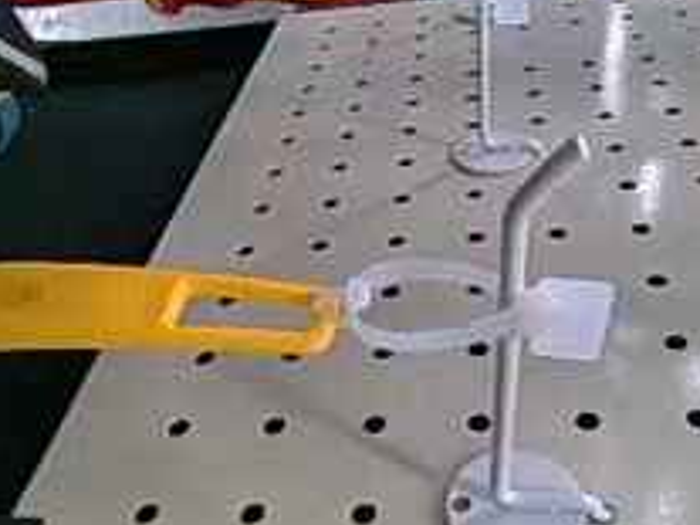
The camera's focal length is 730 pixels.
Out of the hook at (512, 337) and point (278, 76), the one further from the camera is point (278, 76).
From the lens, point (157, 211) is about 35.1 centimetres away.
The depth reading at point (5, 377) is 26.9 centimetres.
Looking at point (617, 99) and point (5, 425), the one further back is point (617, 99).
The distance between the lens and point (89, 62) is 52.9 centimetres.
